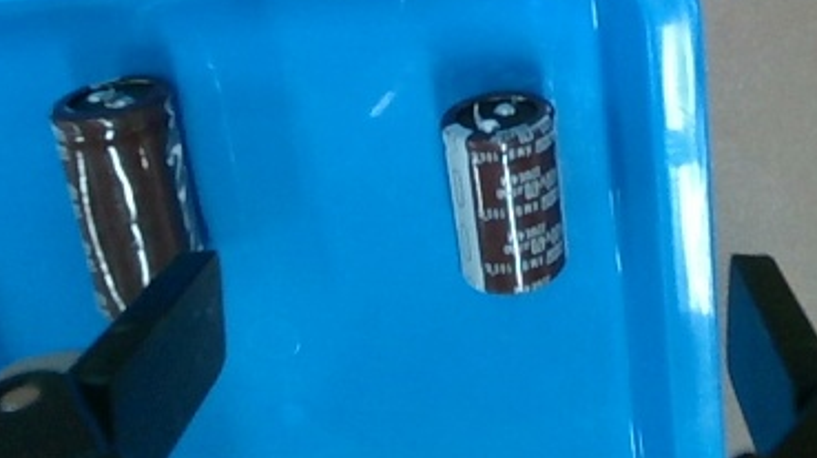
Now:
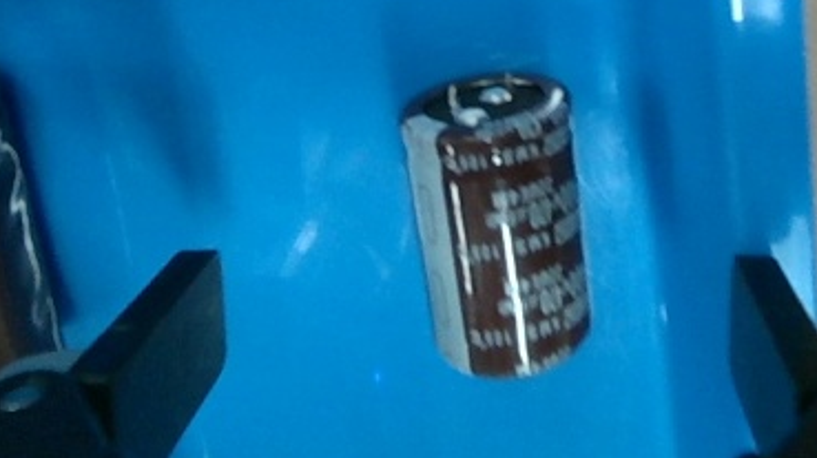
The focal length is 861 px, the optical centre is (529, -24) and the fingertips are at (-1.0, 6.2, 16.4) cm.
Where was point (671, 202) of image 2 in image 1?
[623, 184]
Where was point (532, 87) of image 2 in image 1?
[529, 103]
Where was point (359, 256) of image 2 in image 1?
[410, 209]
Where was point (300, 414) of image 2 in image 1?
[364, 316]
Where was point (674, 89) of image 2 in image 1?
[624, 112]
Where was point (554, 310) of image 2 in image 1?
[540, 252]
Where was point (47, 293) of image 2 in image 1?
[196, 232]
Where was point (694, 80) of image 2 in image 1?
[634, 107]
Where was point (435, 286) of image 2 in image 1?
[461, 234]
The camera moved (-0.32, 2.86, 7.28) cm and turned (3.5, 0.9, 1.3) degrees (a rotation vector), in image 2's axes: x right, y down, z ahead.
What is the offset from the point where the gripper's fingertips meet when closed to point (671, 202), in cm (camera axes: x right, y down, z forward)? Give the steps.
In image 1: (623, 184)
Lens distortion: small
Without the rotation = (623, 184) rotated by (-3.5, -0.9, -1.3) degrees = (616, 238)
Disparity in x = 616 - 671 = -55 px
Pixels from centre = 616 - 529 = 87 px
Depth = (focal length × move right - pixels from centre × move ahead) / disparity = (861 × (-0.32) - 87 × 7.28) / (-55) = (-275.52 - 633.36) / (-55) = -908.88 / (-55) = 16.5 cm
Right of the camera = (x - centre x) × depth / focal length = (671 - 529) × 16.5 / 861 = 2.7 cm
Down from the camera = (y - centre y) × depth / focal length = (202 - (-24)) × 16.5 / 861 = 4.3 cm
Offset = (right, down, depth) - fingertips = (2.7, 4.3, 16.5) - (-1.0, 6.2, 16.4) = (3.7, -1.9, 0.1) cm
Would the fingertips close on that exact spot? maybe
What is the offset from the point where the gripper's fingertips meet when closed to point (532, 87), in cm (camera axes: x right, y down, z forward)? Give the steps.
In image 1: (529, 103)
Lens distortion: small
Without the rotation = (529, 103) rotated by (-3.5, -0.9, -1.3) degrees = (519, 157)
Disparity in y = 157 - 87 = 70 px
Pixels from centre = 157 - (-24) = 181 px
Depth = (focal length × move down - pixels from centre × move ahead) / disparity = (861 × 2.86 - 181 × 7.28) / 70 = (2462.46 - 1317.68) / 70 = 1144.78 / 70 = 16.4 cm
Right of the camera = (x - centre x) × depth / focal length = (532 - 529) × 16.4 / 861 = 0.1 cm
Down from the camera = (y - centre y) × depth / focal length = (87 - (-24)) × 16.4 / 861 = 2.1 cm
Offset = (right, down, depth) - fingertips = (0.1, 2.1, 16.4) - (-1.0, 6.2, 16.4) = (1.1, -4.1, 0.0) cm
Would the fingertips close on that exact spot? no
